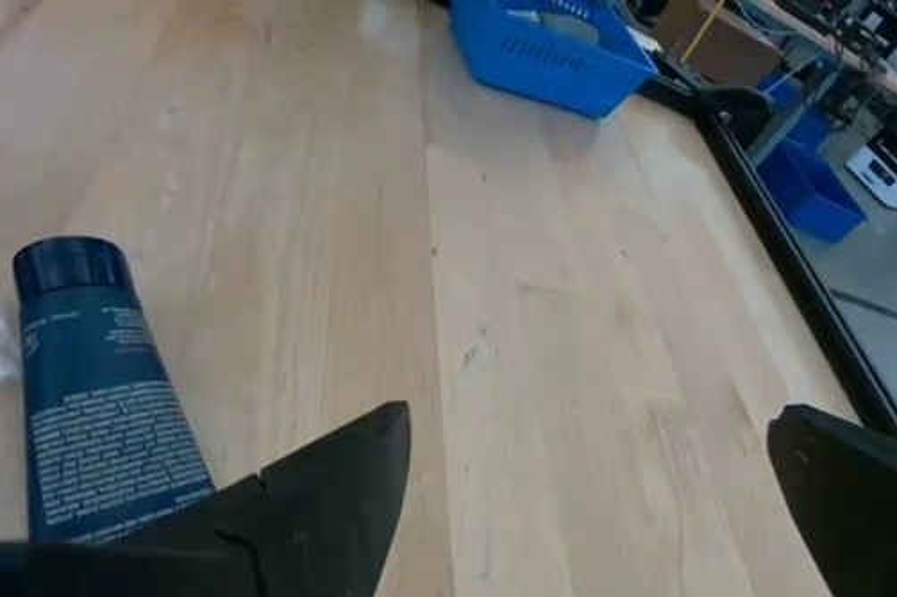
1. If the dark blue tube gets towed away from the middle of the image, which side goes last, left or right?
a) left
b) right
b)
2. In OpenGL-style texture coordinates with v = 0 at the bottom of the image, which has the greater v, the dark blue cap located at (61, 261) or the dark blue tube?
a) the dark blue cap
b) the dark blue tube
a)
3. In the camera's view, which direction should the gripper travel to reach the dark blue tube, left or right?
a) left
b) right
a)
4. Where would you grab the dark blue cap located at (61, 261), its left or right side, to pull it out toward the nearest side edge of the image?
a) right
b) left
b)
